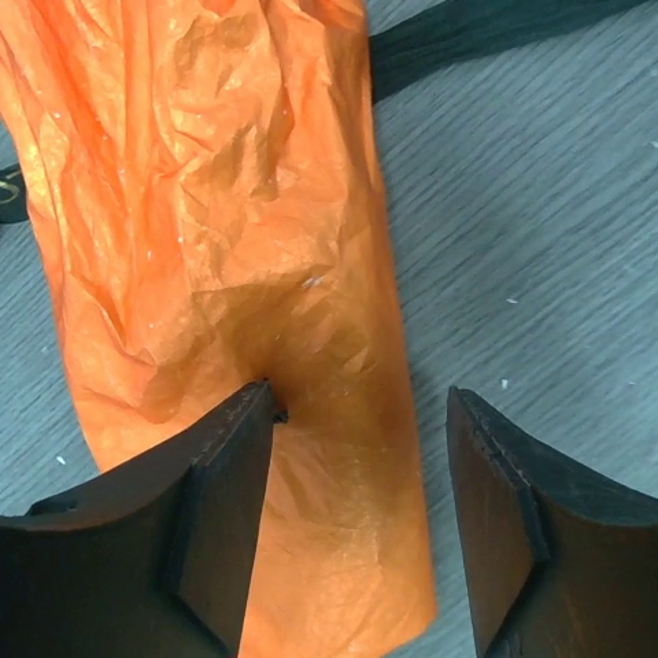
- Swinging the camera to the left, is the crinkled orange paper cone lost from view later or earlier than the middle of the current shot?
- later
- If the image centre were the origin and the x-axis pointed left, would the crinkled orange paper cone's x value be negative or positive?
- positive
